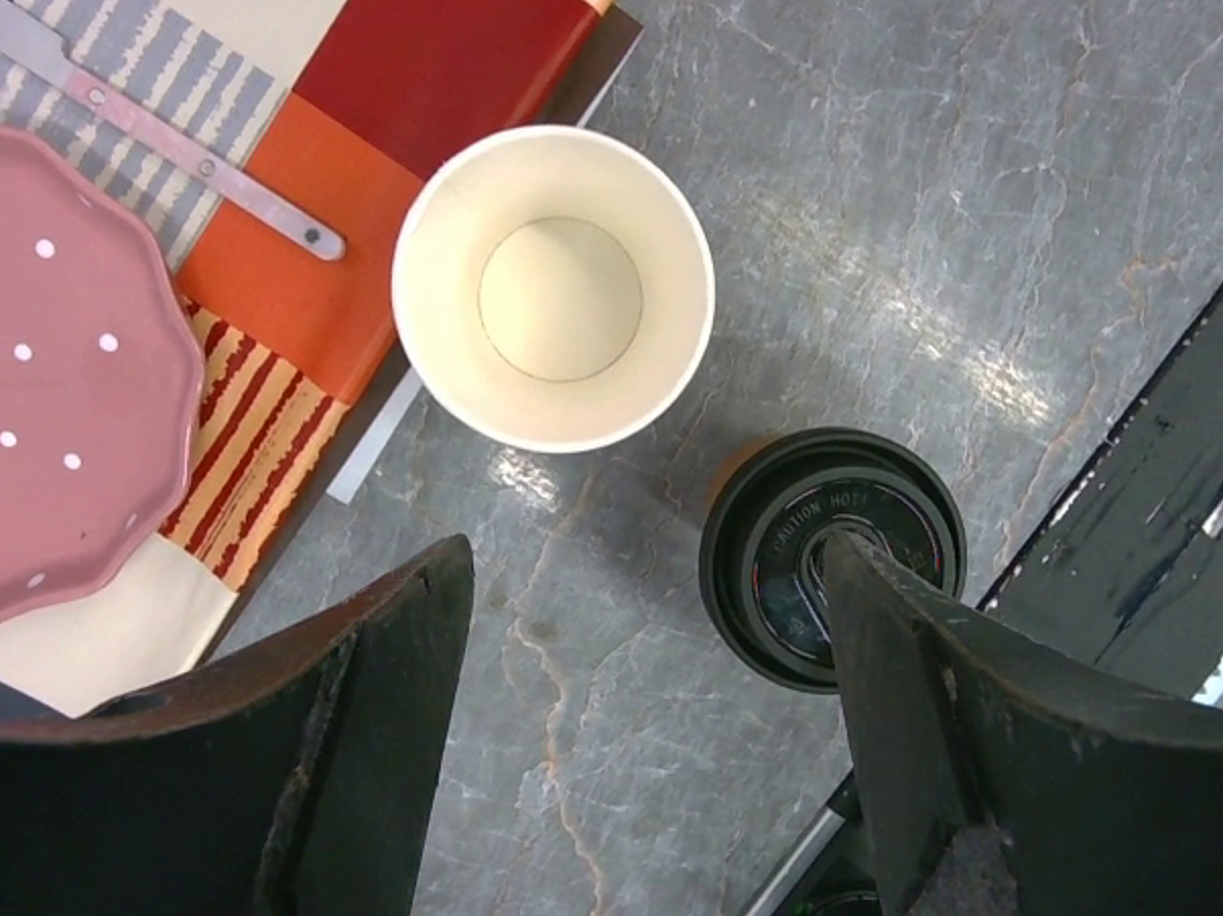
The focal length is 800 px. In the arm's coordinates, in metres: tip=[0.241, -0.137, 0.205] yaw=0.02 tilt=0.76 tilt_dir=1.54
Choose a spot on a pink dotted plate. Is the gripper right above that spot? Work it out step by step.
Pink dotted plate: pixel (100, 364)
Where the gripper would land: (630, 434)
Error right in the image ≈ -0.209 m
Error up in the image ≈ 0.031 m
Image right, in the arm's axes = (cos(yaw), sin(yaw)) = (cos(0.02), sin(0.02)) = (1.000, 0.020)
Image up, in the arm's axes = (-sin(yaw), cos(yaw)) = (-0.020, 1.000)
Move = error right × image right + error up × image up = -0.209 × (1.000, 0.020) + 0.031 × (-0.020, 1.000) = (-0.210, 0.027) m
Goal = tip + move = (0.241, -0.137) + (-0.210, 0.027) = (0.031, -0.110) m
Distance to move = √((-0.210)² + 0.027²) = 0.212 m
Lined up (within 0.02 m)? 0.212 ≥ 0.02, so no
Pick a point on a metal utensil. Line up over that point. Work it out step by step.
Metal utensil: pixel (37, 39)
Where the gripper would land: (630, 434)
Error right in the image ≈ -0.224 m
Error up in the image ≈ 0.154 m
Image right, in the arm's axes = (cos(yaw), sin(yaw)) = (cos(0.02), sin(0.02)) = (1.000, 0.020)
Image up, in the arm's axes = (-sin(yaw), cos(yaw)) = (-0.020, 1.000)
Move = error right × image right + error up × image up = -0.224 × (1.000, 0.020) + 0.154 × (-0.020, 1.000) = (-0.227, 0.150) m
Goal = tip + move = (0.241, -0.137) + (-0.227, 0.150) = (0.014, 0.013) m
Distance to move = √((-0.227)² + 0.150²) = 0.272 m
Lined up before moving (within 0.02 m)? 0.272 ≥ 0.02, so no
